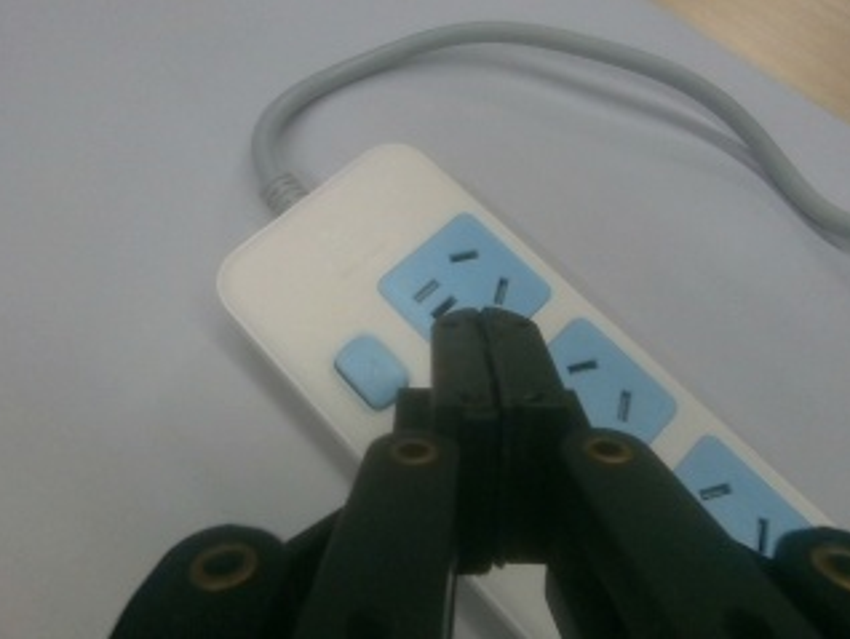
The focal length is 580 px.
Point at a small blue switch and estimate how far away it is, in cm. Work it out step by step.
Location: (372, 367)
Endpoints: (354, 386), (391, 352)
Apparent size = sqrt((391 - 354)^2 + (386 - 352)^2) = 50 px
True size ≈ 1.2 cm
Distance = focal length * true size / apparent size = 580 * 1.2 / 50 = 13.9 cm
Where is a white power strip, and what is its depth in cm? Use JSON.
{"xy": [407, 364], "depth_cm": 14.3}
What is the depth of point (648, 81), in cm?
21.7
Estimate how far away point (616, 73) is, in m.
0.217
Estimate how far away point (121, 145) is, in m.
0.194
